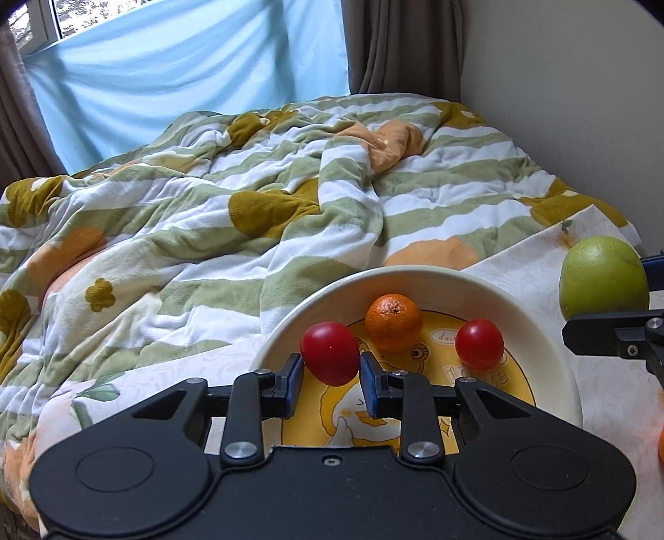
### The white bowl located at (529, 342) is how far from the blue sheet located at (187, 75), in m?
1.31 meters or so.

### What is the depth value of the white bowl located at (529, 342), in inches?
Maybe 7 inches.

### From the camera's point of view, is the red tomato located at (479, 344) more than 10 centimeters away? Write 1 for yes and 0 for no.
1

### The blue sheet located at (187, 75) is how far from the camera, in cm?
88 centimeters.

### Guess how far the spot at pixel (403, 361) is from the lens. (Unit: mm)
Depth: 188 millimeters.

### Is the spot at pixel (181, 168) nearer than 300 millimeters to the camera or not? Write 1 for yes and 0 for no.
0

